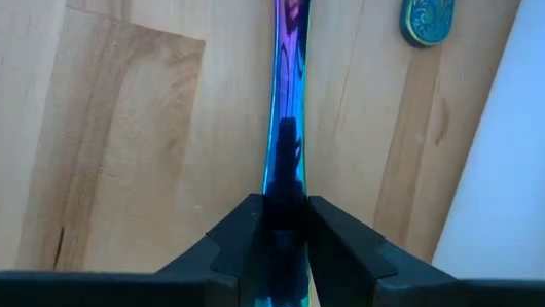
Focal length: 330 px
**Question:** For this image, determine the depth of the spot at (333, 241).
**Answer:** ~76 mm

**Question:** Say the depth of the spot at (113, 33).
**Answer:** ~100 mm

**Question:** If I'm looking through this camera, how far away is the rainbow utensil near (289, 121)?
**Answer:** ~104 mm

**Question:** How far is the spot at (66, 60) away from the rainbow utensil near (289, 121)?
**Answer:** ~70 mm

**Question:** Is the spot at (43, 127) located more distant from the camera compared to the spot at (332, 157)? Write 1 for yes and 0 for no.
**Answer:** 0

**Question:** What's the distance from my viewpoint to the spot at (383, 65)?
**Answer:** ~124 mm

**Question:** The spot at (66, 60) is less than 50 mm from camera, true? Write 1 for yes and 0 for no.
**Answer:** 0

